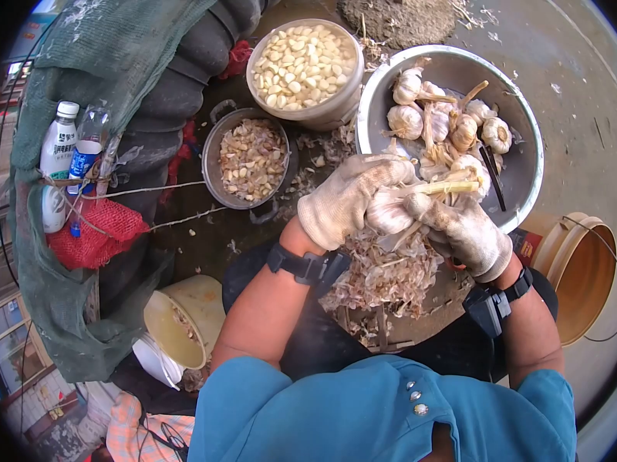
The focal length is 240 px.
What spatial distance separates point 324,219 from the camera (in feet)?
0.740

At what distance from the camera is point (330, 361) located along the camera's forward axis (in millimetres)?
351

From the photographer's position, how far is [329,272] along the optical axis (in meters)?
0.294

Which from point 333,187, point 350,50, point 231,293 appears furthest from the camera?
point 350,50

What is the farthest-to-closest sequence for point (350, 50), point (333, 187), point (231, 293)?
point (350, 50)
point (231, 293)
point (333, 187)

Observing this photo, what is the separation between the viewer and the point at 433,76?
0.317 meters

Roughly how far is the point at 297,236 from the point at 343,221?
49 mm

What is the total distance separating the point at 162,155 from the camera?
1.570 ft

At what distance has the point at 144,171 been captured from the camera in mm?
435

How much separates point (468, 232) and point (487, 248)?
1.14 inches

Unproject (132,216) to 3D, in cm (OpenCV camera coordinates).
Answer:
(-29.2, -2.6, 31.3)

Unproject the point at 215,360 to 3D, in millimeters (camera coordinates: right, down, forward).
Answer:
(-122, 166, 257)

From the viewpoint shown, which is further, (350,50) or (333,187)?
(350,50)

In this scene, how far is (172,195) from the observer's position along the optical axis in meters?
0.849

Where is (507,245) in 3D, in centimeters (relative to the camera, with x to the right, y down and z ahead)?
(20.3, 1.3, 17.8)

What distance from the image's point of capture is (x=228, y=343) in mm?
253

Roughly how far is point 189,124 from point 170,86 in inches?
17.15

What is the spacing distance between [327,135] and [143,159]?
51.3 centimetres

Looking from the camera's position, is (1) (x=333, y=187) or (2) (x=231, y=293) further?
(2) (x=231, y=293)

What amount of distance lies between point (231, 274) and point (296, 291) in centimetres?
11.6

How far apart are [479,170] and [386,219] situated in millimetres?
206

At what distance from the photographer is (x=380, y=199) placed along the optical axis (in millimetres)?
212
